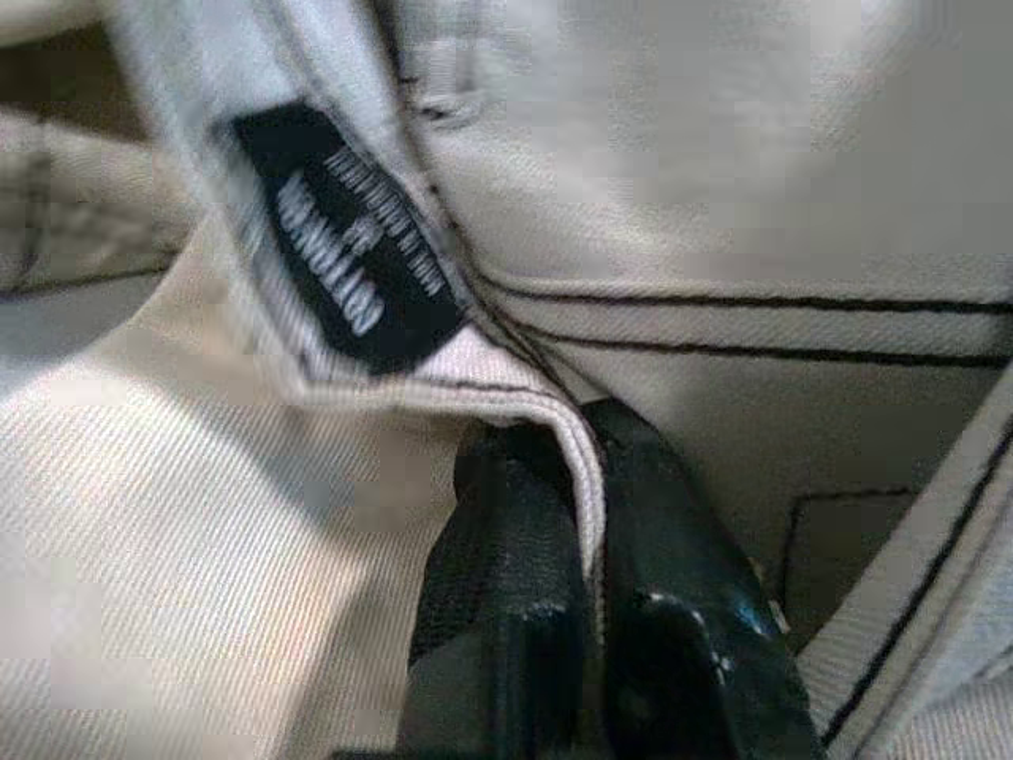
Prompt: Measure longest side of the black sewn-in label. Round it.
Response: Estimated 4 cm.

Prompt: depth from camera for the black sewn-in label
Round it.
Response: Its depth is about 8 cm.

